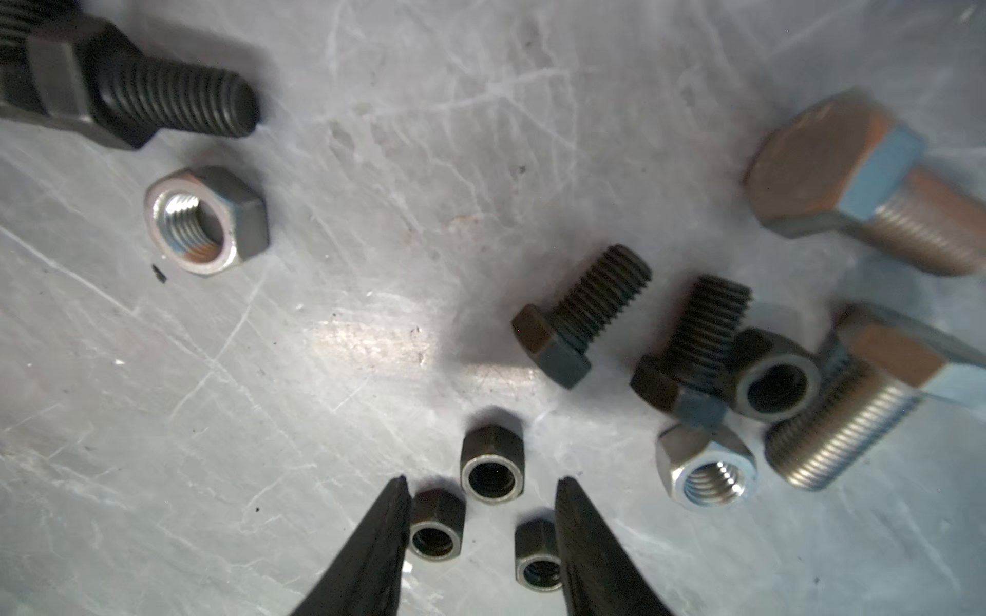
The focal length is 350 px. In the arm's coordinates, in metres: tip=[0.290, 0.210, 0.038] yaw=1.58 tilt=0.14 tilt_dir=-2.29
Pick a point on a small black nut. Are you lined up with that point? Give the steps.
Small black nut: at (535, 542)
Going straight down, the gripper lands at: (483, 452)
Error right in the picture ≈ 0.019 m
Error up in the picture ≈ -0.039 m
Picture right, in the arm's axes = (cos(yaw), sin(yaw)) = (cos(1.58), sin(1.58)) = (-0.009, 1.000)
Picture up, in the arm's axes = (-sin(yaw), cos(yaw)) = (-1.000, -0.009)
Move = error right · picture right + error up · picture up = 0.019 · (-0.009, 1.000) + (-0.039) · (-1.000, -0.009) = (0.039, 0.019) m
Target = tip + move = (0.290, 0.210) + (0.039, 0.019) = (0.329, 0.229) m
Length of the move = √(0.039² + 0.019²) = 0.043 m
Lined up (within 0.02 m)? 0.043 ≥ 0.02, so no
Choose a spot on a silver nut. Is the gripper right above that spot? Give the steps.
Silver nut: at (203, 210)
Going straight down, the gripper lands at: (483, 452)
Error right in the picture ≈ -0.075 m
Error up in the picture ≈ 0.068 m
Picture right, in the arm's axes = (cos(yaw), sin(yaw)) = (cos(1.58), sin(1.58)) = (-0.009, 1.000)
Picture up, in the arm's axes = (-sin(yaw), cos(yaw)) = (-1.000, -0.009)
Move = error right · picture right + error up · picture up = -0.075 · (-0.009, 1.000) + 0.068 · (-1.000, -0.009) = (-0.067, -0.076) m
Target = tip + move = (0.290, 0.210) + (-0.067, -0.076) = (0.223, 0.134) m
Length of the move = √((-0.067)² + (-0.076)²) = 0.101 m
Lined up (within 0.02 m)? 0.101 ≥ 0.02, so no
